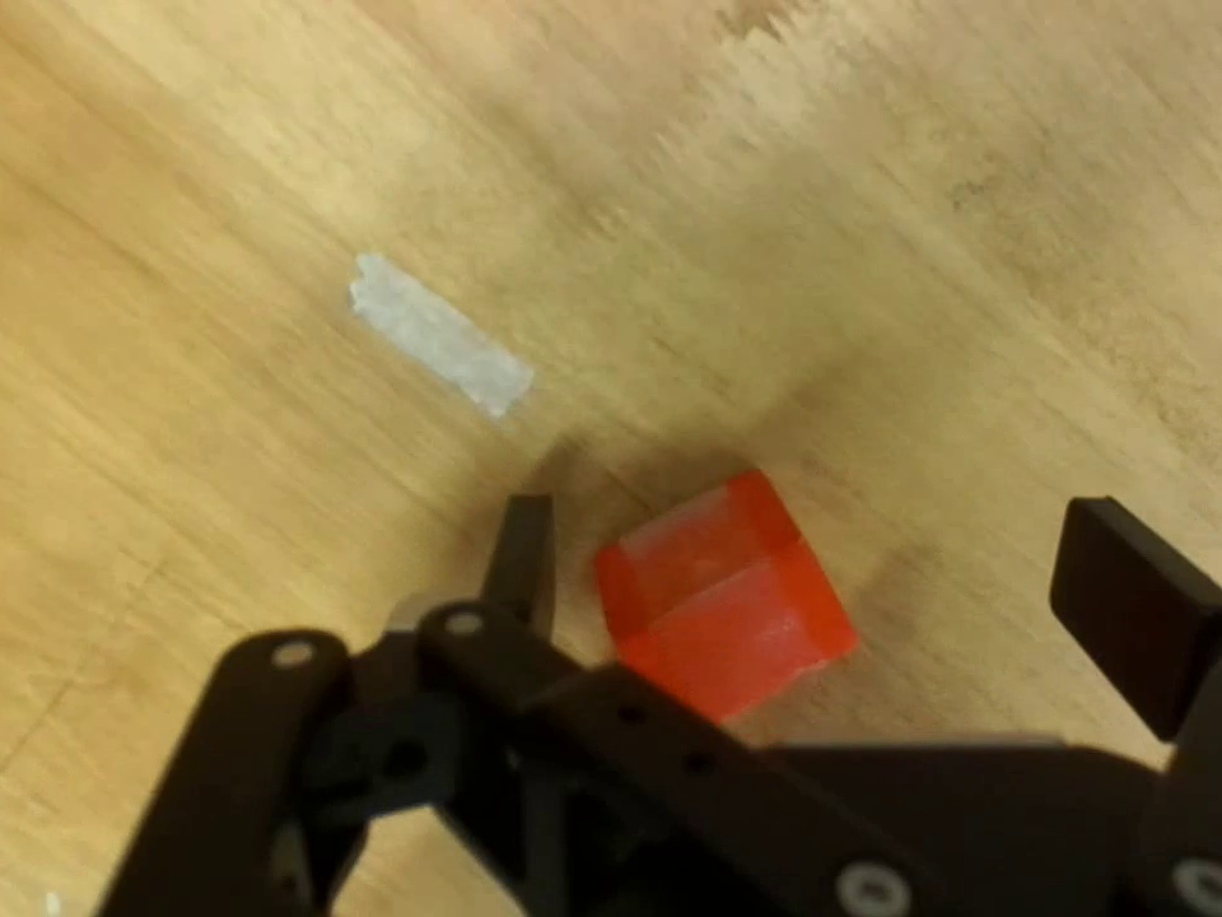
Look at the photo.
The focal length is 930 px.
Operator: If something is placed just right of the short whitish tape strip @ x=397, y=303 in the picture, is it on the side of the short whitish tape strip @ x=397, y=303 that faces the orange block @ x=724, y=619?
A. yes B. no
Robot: A.
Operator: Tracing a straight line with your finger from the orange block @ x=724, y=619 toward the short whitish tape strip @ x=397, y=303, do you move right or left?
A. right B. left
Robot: B.
